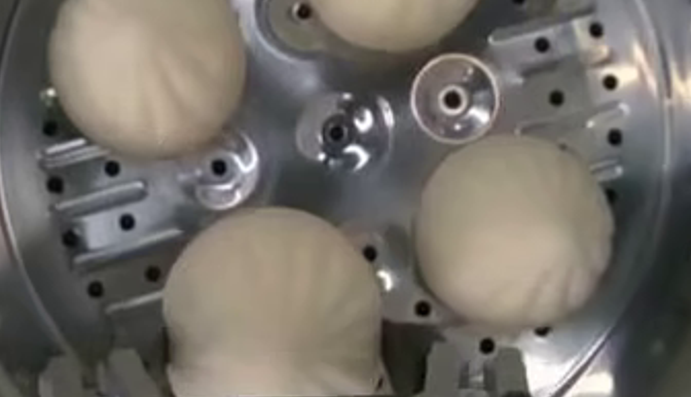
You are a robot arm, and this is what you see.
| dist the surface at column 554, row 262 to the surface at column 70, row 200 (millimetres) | 187 |
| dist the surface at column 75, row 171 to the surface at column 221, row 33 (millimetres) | 83 |
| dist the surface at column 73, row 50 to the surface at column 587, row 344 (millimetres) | 232 |
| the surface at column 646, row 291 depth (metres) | 0.286 |
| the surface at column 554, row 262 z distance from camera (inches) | 9.7 |
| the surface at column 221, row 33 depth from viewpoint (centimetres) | 25.0 |
